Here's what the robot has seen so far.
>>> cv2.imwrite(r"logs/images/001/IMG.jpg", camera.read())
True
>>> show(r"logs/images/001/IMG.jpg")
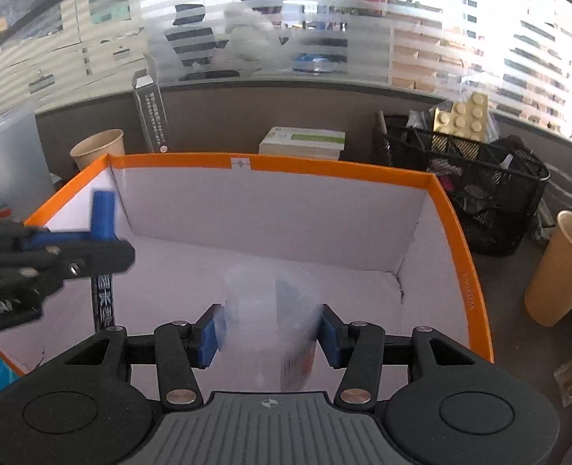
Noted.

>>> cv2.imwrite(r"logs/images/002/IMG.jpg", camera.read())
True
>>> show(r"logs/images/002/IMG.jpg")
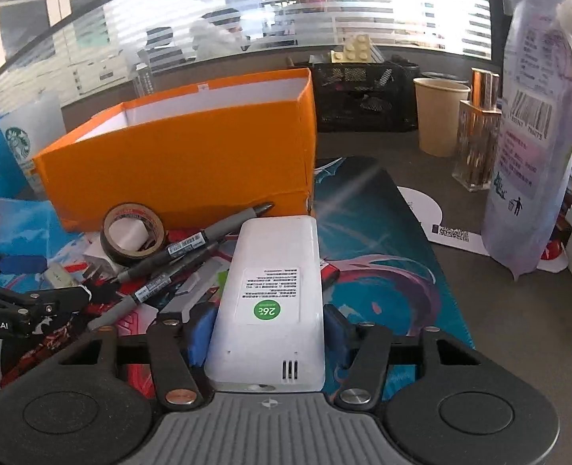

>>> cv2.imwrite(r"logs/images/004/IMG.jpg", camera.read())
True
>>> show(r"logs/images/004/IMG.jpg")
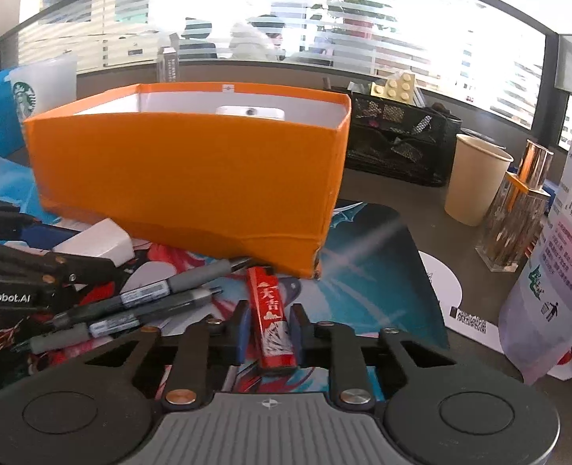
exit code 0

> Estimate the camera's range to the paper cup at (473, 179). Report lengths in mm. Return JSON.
{"result_mm": 282}
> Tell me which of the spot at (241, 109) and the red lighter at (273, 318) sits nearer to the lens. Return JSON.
{"result": "red lighter at (273, 318)"}
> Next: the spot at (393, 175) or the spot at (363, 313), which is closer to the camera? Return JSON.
{"result": "spot at (363, 313)"}
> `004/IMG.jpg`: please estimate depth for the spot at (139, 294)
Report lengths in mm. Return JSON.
{"result_mm": 156}
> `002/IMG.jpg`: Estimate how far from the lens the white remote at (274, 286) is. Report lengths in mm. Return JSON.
{"result_mm": 134}
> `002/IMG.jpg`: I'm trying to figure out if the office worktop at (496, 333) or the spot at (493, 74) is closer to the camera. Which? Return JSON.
{"result": "office worktop at (496, 333)"}
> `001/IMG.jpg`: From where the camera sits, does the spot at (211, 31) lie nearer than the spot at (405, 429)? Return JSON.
{"result": false}
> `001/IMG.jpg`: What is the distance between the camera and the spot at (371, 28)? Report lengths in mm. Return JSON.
{"result_mm": 264}
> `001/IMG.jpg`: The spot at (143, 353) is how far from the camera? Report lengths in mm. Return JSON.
{"result_mm": 80}
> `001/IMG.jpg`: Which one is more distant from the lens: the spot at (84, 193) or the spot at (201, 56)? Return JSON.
{"result": "spot at (201, 56)"}
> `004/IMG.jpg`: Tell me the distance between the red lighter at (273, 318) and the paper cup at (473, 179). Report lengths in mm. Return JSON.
{"result_mm": 278}
